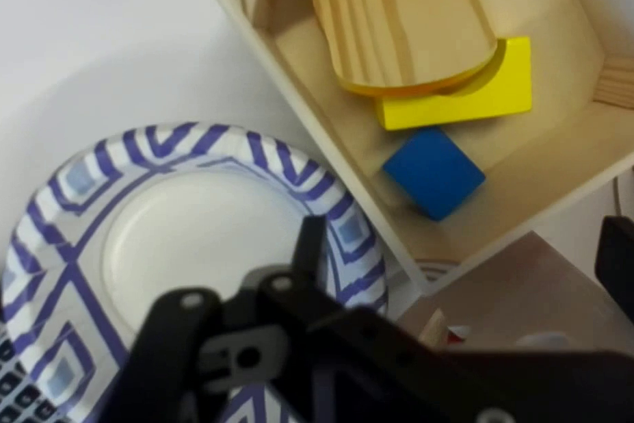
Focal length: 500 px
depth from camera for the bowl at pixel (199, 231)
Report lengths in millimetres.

Depth: 221 mm.

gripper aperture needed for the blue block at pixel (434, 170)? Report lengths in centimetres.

Looks like 3.5 cm.

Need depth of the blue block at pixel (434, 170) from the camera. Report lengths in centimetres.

Approximately 20.6 cm.

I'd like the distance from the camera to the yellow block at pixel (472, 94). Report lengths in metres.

0.197 m from the camera.

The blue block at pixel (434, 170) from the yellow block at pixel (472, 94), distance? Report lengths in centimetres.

Close to 3.4 cm.

